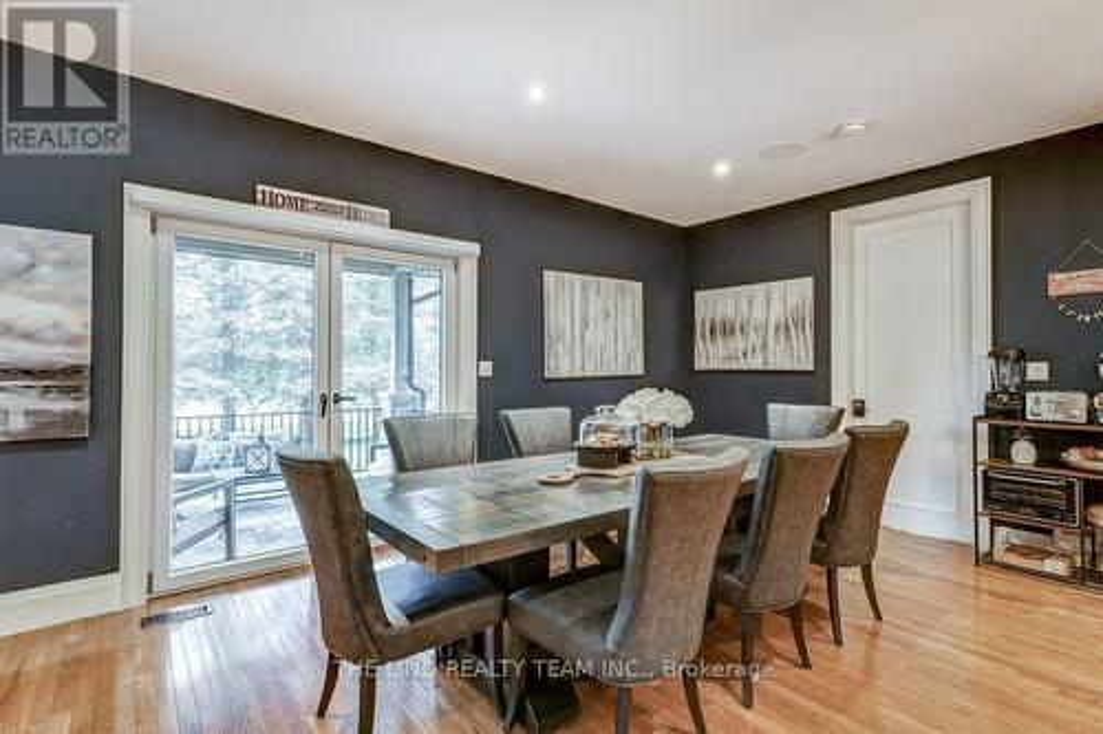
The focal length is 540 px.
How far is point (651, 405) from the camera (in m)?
2.658
